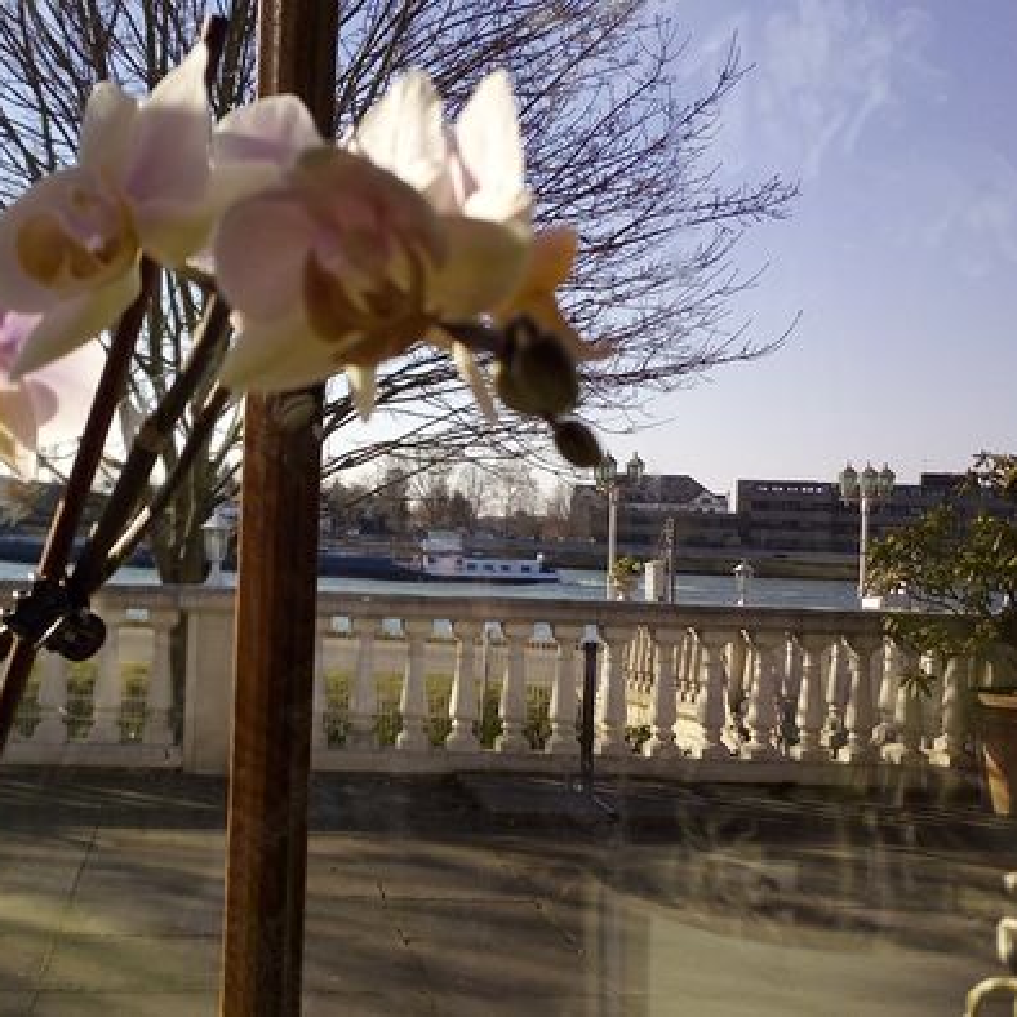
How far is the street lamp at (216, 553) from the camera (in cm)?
344.7
